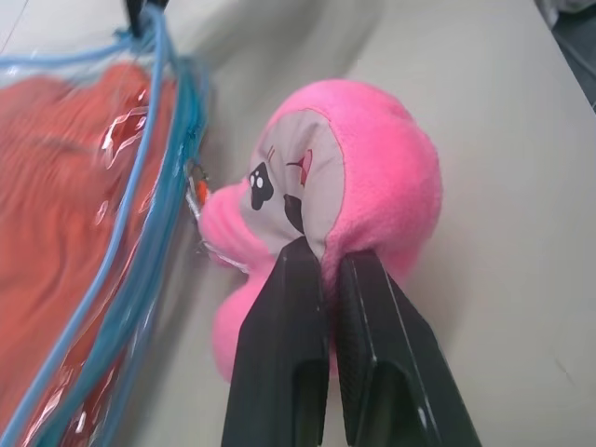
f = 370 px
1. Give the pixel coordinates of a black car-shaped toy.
There isn't a black car-shaped toy in this view.
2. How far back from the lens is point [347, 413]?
Roughly 0.070 m from the viewpoint.
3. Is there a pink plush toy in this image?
Yep
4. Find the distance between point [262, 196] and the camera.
About 0.120 m from the camera.
